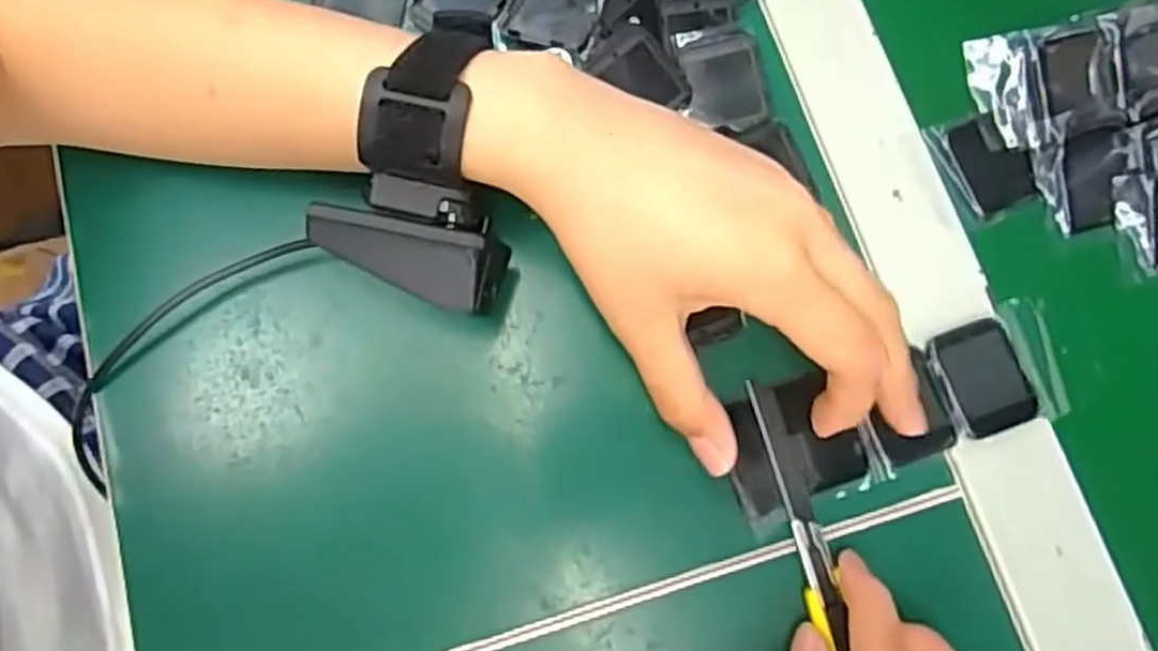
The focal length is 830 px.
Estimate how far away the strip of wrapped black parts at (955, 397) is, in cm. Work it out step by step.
Opposite edges: (730, 478), (1022, 366)
Real span ≈ 11.6 cm
Span in pixels = √((1022 - 730)² + (478 - 366)²) = 313 px
Distance = focal length · real span / span in pixels = 830 · 11.6 / 313 = 30.8 cm
